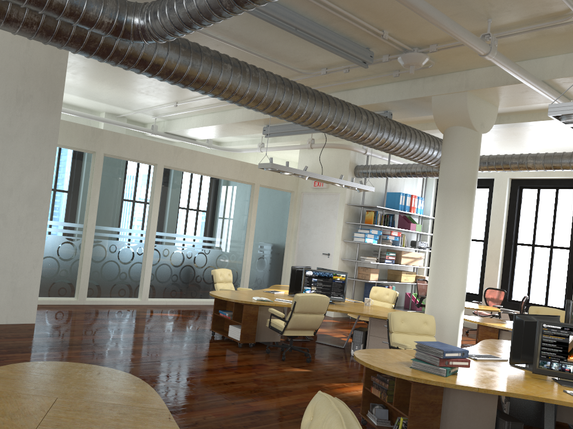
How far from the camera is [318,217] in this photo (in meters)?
13.5

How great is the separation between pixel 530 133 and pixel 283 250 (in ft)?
19.8

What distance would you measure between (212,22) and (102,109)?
9228 mm

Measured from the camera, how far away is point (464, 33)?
18.5 ft

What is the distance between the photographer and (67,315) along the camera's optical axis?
8.30m

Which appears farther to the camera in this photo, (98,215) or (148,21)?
(98,215)

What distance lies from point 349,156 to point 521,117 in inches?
157

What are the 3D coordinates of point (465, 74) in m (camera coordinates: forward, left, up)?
(7.92, -2.48, 1.99)

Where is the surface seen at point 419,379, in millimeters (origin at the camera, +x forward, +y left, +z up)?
(4593, -1086, -1381)

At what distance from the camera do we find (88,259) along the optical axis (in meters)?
9.59

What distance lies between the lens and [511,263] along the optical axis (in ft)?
47.1

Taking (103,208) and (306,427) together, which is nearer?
(306,427)

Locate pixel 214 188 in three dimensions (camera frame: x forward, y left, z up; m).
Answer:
(12.00, 1.69, 0.62)

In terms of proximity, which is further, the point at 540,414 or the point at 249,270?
the point at 249,270

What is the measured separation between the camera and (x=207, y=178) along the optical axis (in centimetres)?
1183

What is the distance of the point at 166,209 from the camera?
11013 mm

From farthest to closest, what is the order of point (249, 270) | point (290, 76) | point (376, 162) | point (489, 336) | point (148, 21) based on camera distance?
point (376, 162)
point (249, 270)
point (489, 336)
point (290, 76)
point (148, 21)

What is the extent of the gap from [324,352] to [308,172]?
9.98ft

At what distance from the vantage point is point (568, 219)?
19.6 metres

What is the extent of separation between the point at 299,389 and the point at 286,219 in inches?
310

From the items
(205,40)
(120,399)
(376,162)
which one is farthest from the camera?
(376,162)

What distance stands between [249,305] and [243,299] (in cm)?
16

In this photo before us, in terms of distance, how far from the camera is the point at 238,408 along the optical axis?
5224 mm
